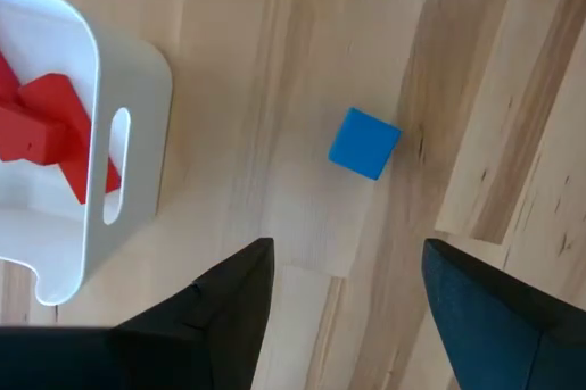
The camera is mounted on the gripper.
Is the small blue cube sitting left or right of the fingertips?

Right.

lateral/vertical alignment correction for the red block at (49, 97)

Left: 171 mm and up: 35 mm.

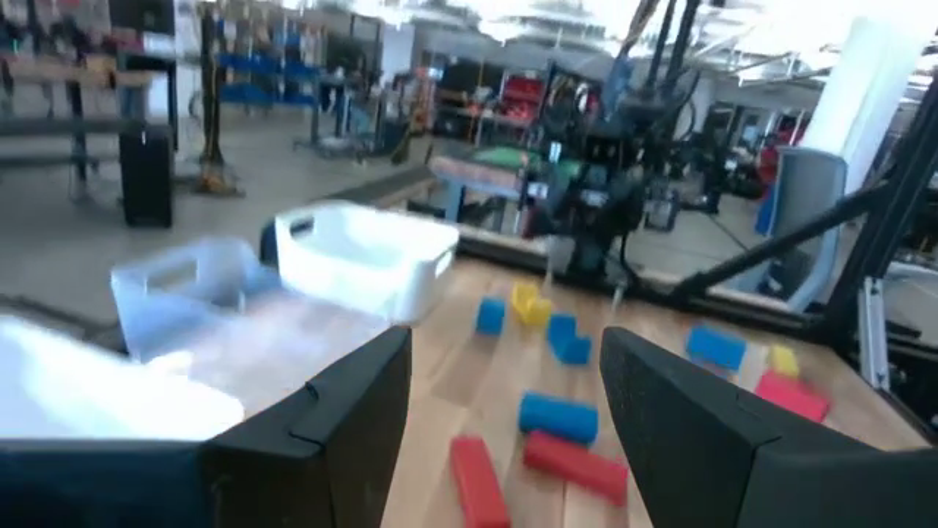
Is the blue block at (551, 415) sitting left or right of the fingertips?

Right.

lateral/vertical alignment correction for the red block at (559, 456)

Right: 54 mm and down: 198 mm.

